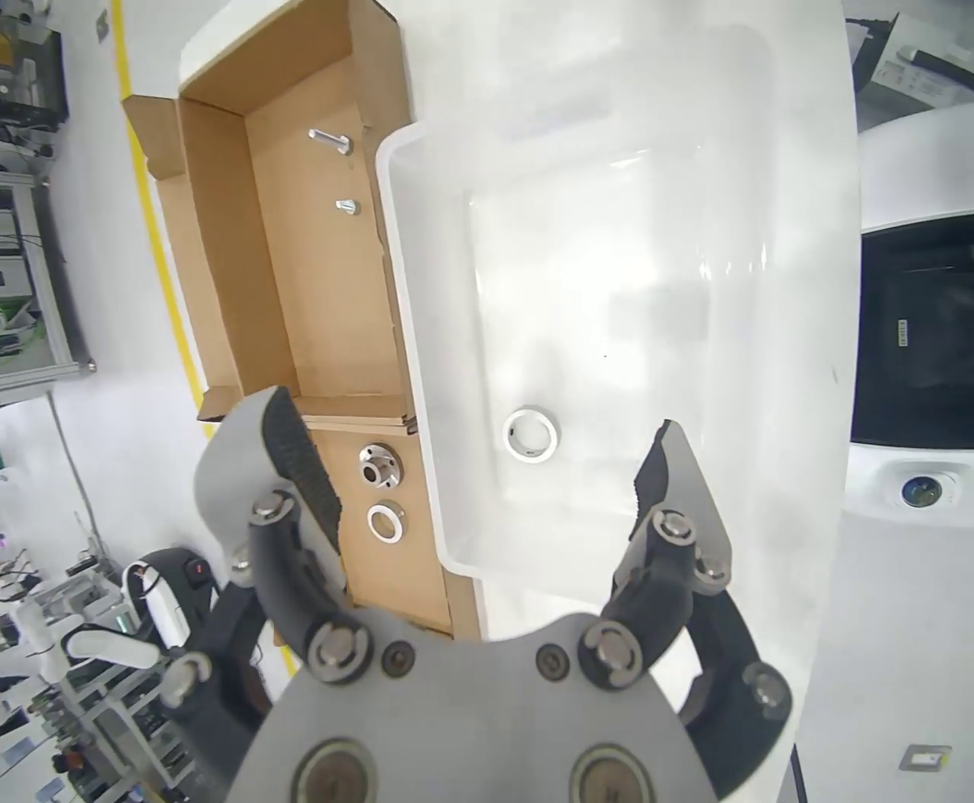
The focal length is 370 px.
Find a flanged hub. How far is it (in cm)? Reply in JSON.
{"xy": [380, 468], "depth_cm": 39.1}
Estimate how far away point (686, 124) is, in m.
0.219
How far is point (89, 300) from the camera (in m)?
2.030
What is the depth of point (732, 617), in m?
0.075
